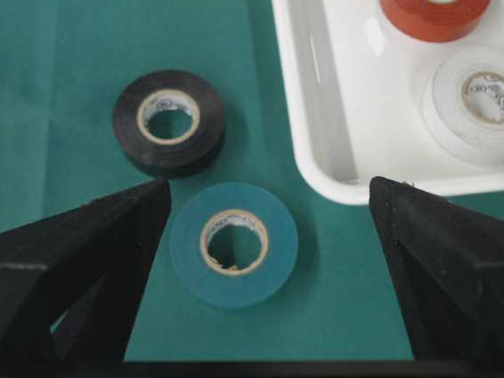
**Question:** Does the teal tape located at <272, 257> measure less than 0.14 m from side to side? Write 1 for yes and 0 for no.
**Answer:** 1

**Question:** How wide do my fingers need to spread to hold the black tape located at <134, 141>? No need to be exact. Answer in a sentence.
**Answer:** Measured across, the black tape located at <134, 141> comes to 0.07 m.

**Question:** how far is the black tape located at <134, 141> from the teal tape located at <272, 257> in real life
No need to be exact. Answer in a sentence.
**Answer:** The Euclidean distance from the teal tape located at <272, 257> to the black tape located at <134, 141> measures 0.10 m.

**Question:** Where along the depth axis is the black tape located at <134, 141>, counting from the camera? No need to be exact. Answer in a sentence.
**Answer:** The distance between the lens and the black tape located at <134, 141> is 0.33 m.

